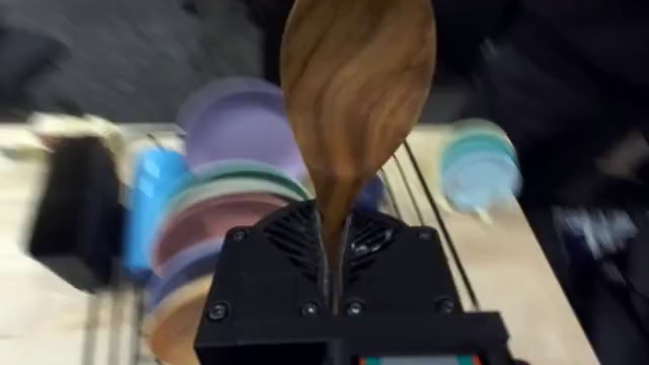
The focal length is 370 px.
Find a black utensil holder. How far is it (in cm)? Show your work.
Location: (75, 207)
Opposite edges: (65, 281), (100, 140)
Apparent size = √((100 - 65)² + (281 - 140)²) = 145 px
Actual size ≈ 15.6 cm
Distance = focal length · actual size / apparent size = 370 · 15.6 / 145 = 39.8 cm
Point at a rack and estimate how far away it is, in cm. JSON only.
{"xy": [440, 219], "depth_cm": 57.9}
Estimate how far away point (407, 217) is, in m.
0.585
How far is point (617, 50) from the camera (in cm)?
67.7
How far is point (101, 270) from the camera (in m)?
0.390
